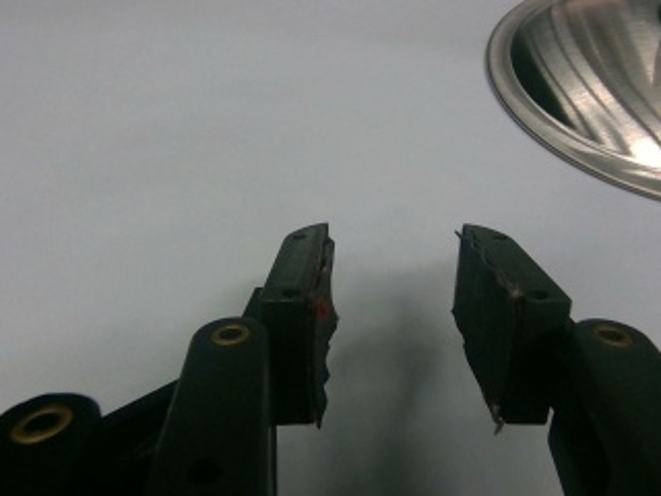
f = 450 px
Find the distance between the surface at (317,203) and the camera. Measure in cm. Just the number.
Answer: 14.9
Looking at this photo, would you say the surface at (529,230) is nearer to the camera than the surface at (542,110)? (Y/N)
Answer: Y
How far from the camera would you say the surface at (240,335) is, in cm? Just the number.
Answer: 6.6
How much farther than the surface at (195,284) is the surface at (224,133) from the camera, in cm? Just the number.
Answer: 3.9
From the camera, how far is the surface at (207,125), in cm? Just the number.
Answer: 17.8
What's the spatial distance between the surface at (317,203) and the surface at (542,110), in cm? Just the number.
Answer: 8.9
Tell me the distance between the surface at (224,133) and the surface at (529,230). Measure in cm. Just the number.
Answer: 11.6
